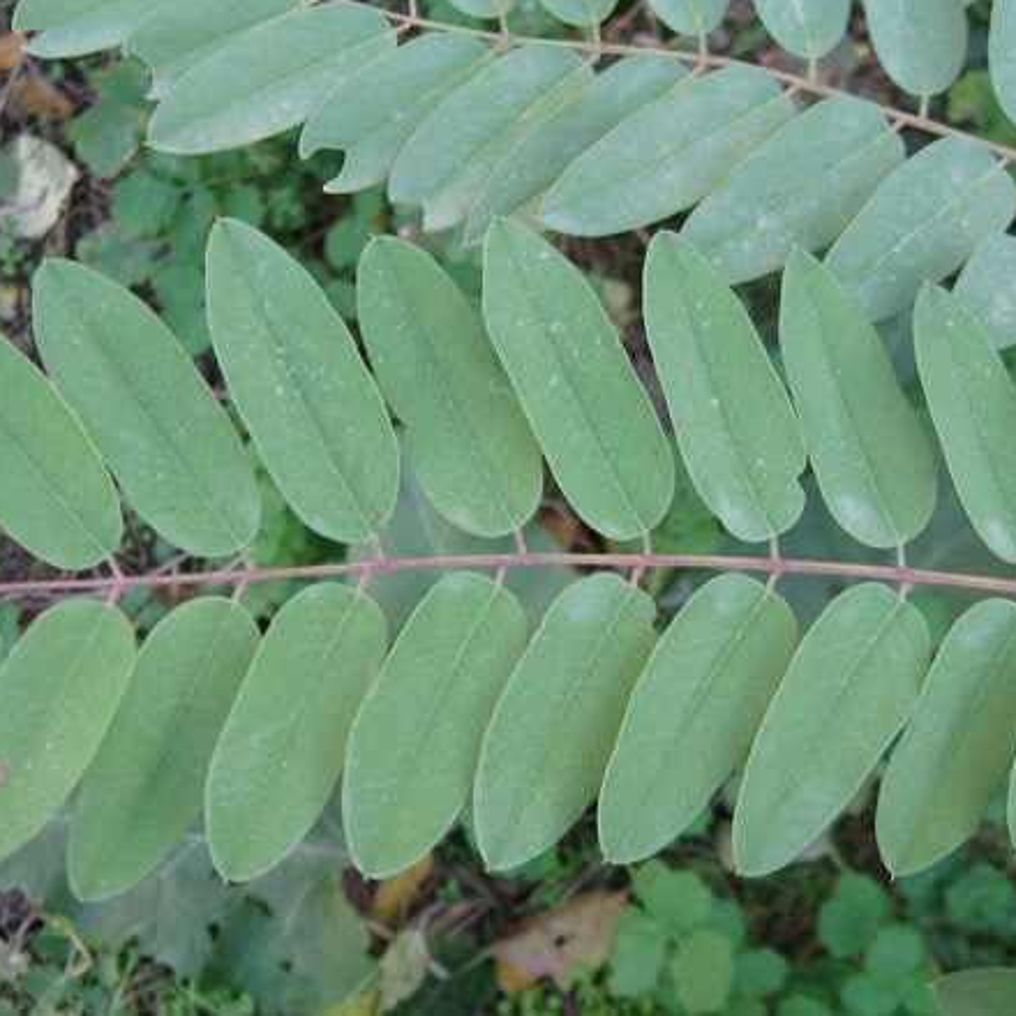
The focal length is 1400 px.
Let's figure out how wide the green leaflet near 301,386 is. In cm, please. Return JSON.

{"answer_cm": 1.6}

Let's figure out how wide the leaf with brown spot near 557,940 is. In cm, please. Return JSON.

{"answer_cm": 1.3}

Could you tell me how far apart the green leaflet near 301,386 and the leaf with brown spot near 557,940 really are in cm? Return JSON.

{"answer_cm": 15.2}

